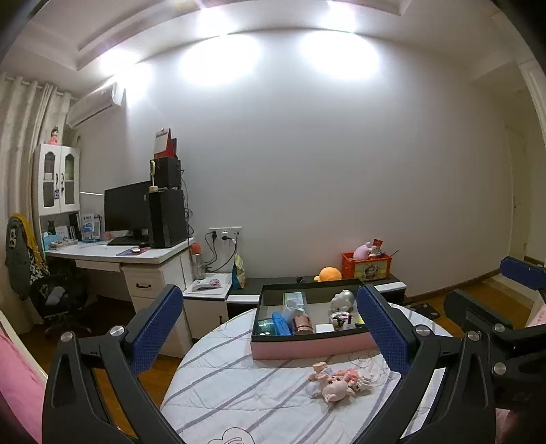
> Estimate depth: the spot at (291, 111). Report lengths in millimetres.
approx. 1368 millimetres
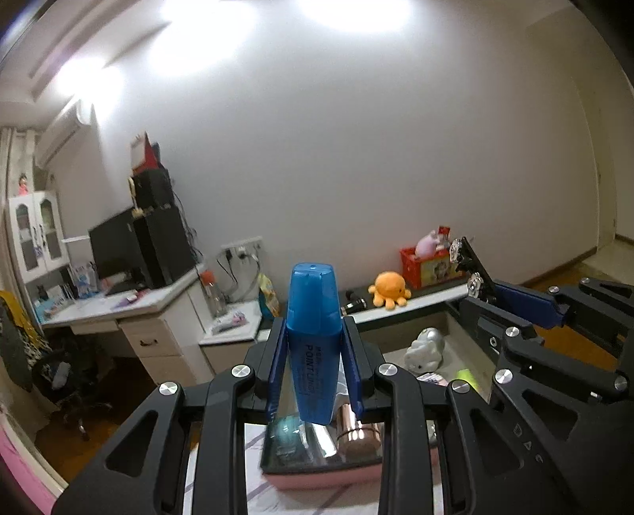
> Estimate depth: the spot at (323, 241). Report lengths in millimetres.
approx. 1286 millimetres
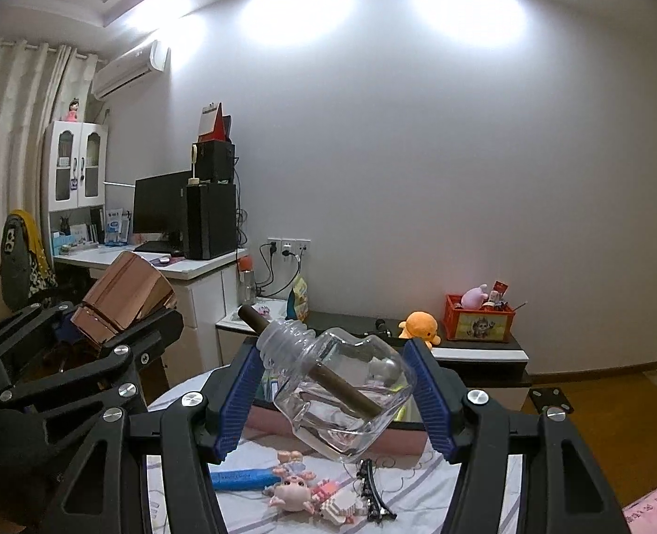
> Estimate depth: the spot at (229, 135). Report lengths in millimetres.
approx. 1466 millimetres
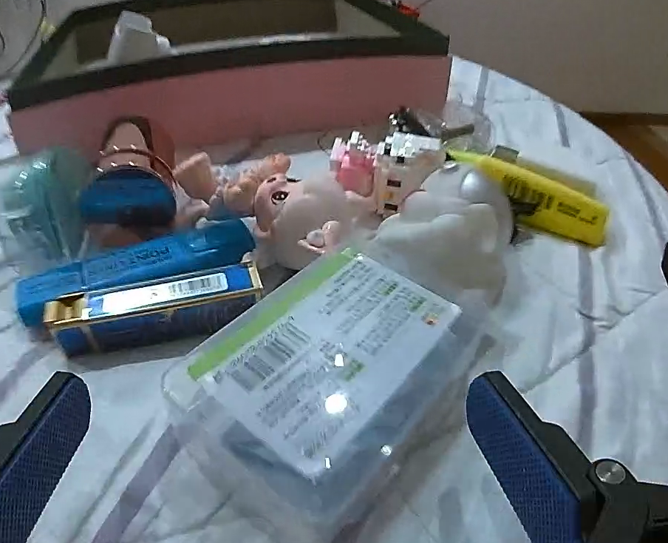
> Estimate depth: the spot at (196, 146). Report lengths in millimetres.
approx. 255 millimetres
